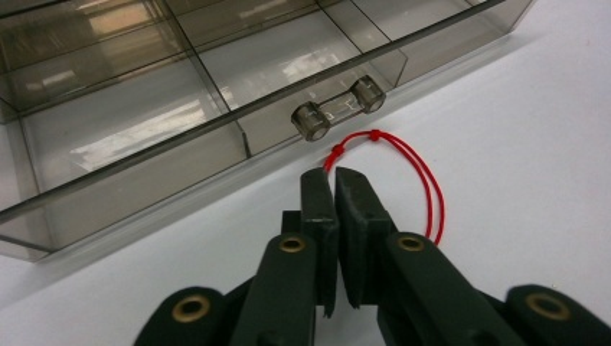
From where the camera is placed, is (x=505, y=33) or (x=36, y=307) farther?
(x=505, y=33)

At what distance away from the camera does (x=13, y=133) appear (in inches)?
4.68

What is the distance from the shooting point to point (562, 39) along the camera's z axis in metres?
0.163

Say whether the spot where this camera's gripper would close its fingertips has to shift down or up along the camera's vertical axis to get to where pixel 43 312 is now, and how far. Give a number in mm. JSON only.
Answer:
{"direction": "down", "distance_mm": 35}

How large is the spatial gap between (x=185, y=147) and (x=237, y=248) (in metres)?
0.038

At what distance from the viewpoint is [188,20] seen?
0.157m

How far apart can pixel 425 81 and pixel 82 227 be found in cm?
14.8

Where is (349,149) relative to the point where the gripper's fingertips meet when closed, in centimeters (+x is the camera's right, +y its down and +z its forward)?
(0.8, -1.7, 1.3)

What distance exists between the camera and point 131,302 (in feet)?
0.320

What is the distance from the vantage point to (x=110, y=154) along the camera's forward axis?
0.400 ft

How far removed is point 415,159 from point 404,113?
0.024 metres

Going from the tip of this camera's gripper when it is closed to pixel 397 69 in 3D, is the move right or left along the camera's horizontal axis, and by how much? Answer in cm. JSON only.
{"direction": "right", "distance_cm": 2.7}

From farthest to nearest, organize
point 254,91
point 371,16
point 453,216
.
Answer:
point 371,16 → point 254,91 → point 453,216

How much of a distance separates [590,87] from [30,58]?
0.853 feet

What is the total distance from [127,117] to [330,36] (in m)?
0.102

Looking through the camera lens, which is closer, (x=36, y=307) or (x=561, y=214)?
(x=36, y=307)

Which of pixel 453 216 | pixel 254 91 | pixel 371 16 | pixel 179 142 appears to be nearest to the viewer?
pixel 179 142

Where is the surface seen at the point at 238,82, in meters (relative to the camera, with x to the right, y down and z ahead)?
(-0.030, -0.041, 0.141)

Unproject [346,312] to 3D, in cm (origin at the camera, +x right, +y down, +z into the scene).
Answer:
(1.3, 4.3, 9.7)

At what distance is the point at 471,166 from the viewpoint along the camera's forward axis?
0.125 m

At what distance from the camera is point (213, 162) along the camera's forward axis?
109 millimetres

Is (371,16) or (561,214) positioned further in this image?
(371,16)

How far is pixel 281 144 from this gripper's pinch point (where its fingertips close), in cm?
3.0

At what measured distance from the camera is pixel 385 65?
11.7cm

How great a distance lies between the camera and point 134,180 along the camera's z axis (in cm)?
9.2

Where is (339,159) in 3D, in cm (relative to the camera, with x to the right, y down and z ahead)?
(1.3, -0.6, 12.5)

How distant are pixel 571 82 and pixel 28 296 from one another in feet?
0.770
